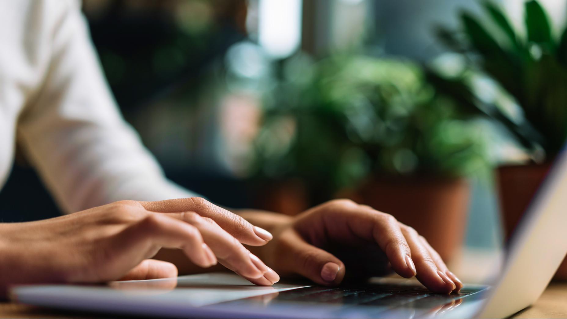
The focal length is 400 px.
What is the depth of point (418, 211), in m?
0.899
